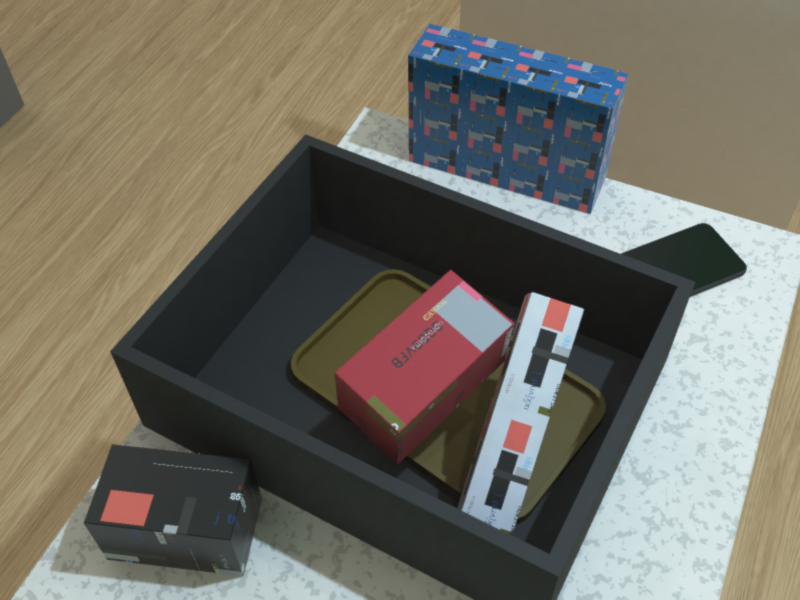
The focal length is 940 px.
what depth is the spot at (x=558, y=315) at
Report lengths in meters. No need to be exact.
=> 0.8 meters
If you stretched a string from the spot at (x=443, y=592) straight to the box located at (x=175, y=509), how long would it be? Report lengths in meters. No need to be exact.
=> 0.2 meters
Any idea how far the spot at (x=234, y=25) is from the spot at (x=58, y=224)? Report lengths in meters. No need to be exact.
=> 0.8 meters
